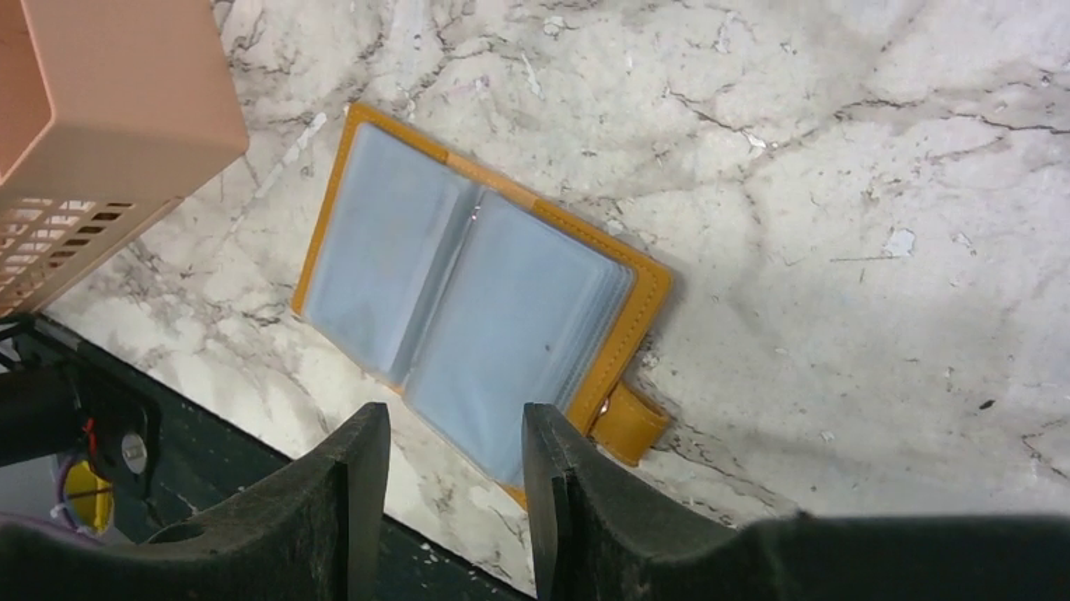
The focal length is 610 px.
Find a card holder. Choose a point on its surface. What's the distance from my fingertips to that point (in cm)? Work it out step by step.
Where the fingertips would meet: at (457, 415), depth ≈ 14.9 cm
Card holder: at (486, 301), depth ≈ 22.6 cm
Ahead = object depth − fingertip depth = 22.6 − 14.9 = 7.7 cm
Right of the fingertips ≈ 0.7 cm
Down from the fingertips ≈ -3.3 cm
Straight-line distance = √(ahead² + right² + down²) = √(7.7² + 0.7² + (-3.3)²) = 8.4 cm
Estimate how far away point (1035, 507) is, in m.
0.156
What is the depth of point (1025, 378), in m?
0.154
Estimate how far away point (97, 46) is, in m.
0.249
